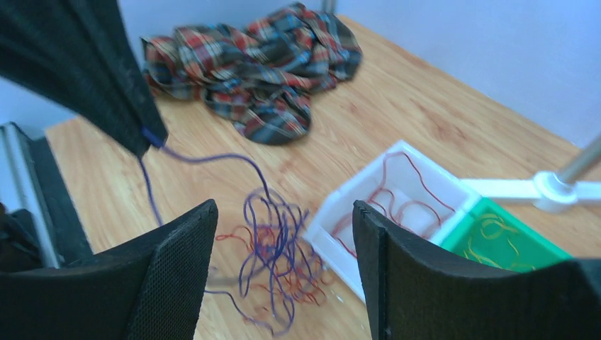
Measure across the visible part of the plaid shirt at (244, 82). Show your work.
Real size ≈ 37.7 cm
Opposite edges: (175, 97), (361, 58)
Apparent size = √((361 − 175)² + (97 − 58)²) = 190 px
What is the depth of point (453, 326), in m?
0.058
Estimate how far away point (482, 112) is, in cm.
56.6
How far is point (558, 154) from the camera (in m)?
0.506
